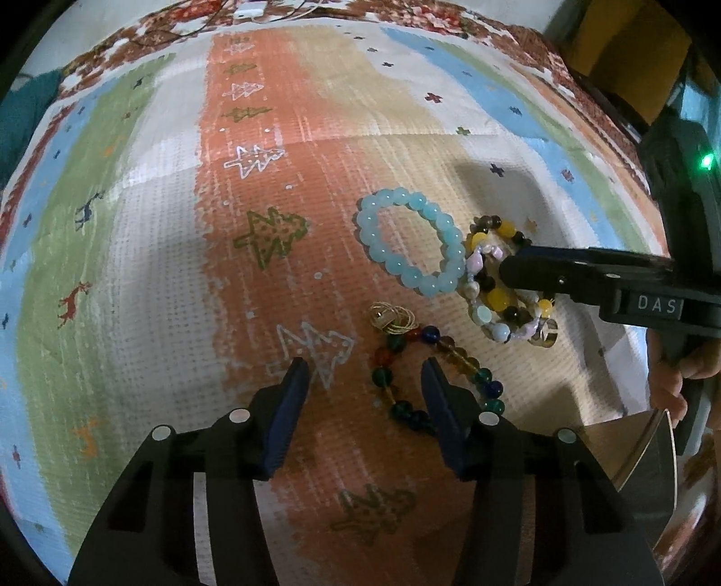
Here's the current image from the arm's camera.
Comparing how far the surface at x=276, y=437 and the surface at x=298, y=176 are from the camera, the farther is the surface at x=298, y=176.
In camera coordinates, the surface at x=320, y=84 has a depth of 21.9 centimeters.
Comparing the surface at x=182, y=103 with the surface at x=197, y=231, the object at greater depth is the surface at x=182, y=103.
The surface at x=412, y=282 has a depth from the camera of 14.8 centimeters.
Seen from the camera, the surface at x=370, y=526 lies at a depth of 9.5 centimeters.
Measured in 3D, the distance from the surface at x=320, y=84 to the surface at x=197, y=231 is 20.4 centimeters.
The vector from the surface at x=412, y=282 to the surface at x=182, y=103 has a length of 28.4 centimeters.
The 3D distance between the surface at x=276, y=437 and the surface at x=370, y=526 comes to 7.2 centimeters.
